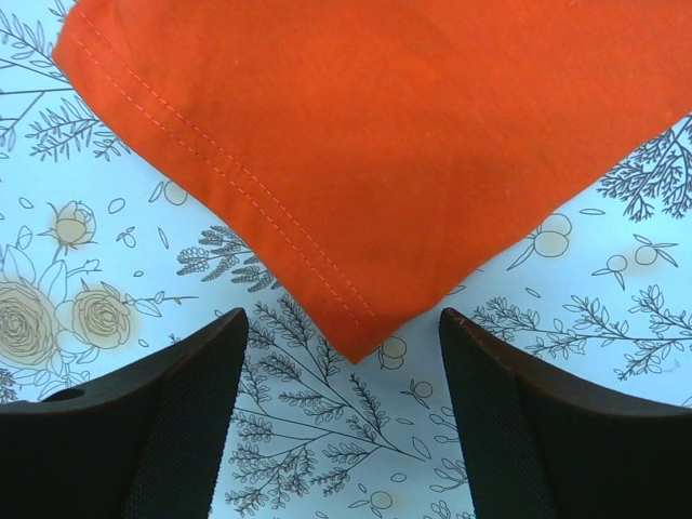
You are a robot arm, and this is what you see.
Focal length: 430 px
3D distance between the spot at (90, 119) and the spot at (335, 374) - 5.2 inches
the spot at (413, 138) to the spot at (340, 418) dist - 4.3 inches
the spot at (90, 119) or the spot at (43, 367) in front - the spot at (90, 119)
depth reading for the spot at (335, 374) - 6.5 inches
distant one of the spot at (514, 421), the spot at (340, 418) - the spot at (340, 418)
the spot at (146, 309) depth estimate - 6.7 inches
